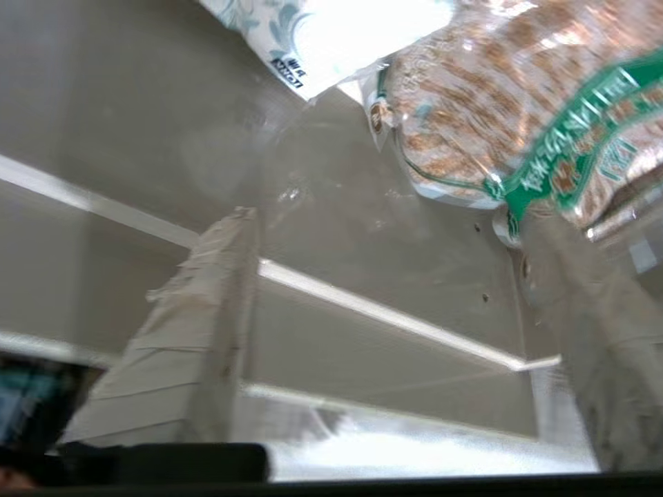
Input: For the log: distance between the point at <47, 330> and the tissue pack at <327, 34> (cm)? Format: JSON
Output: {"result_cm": 16.9}
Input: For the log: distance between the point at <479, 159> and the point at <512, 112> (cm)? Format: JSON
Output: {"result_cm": 3.8}
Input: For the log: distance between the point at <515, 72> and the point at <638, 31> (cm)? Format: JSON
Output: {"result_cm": 5.5}
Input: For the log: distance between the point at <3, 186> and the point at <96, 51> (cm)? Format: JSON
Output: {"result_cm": 8.0}
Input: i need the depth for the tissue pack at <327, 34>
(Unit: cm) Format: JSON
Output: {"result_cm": 20.8}
